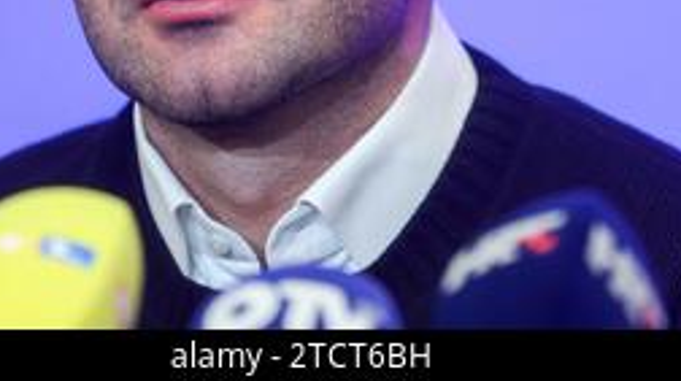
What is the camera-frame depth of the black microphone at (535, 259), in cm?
192.6
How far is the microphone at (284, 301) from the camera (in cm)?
193.4
